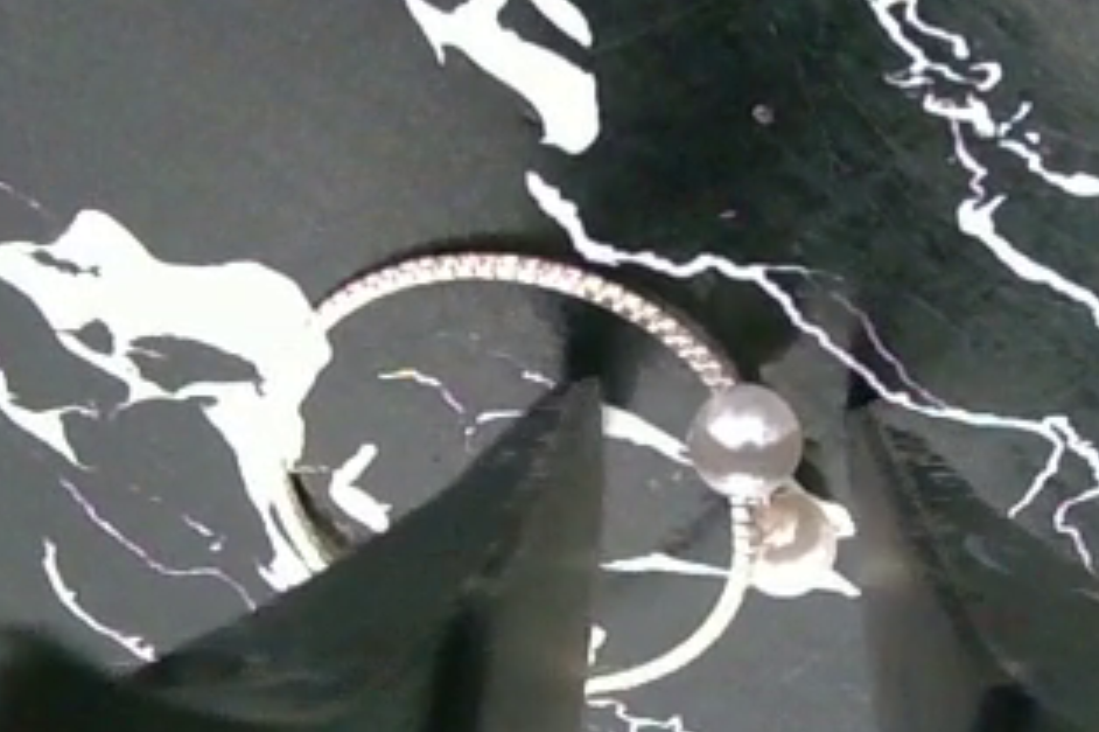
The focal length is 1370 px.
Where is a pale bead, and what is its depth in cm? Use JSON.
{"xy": [743, 443], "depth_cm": 13.8}
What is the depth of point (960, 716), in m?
0.072
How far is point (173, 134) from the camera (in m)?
0.137
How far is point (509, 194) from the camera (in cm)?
13.9
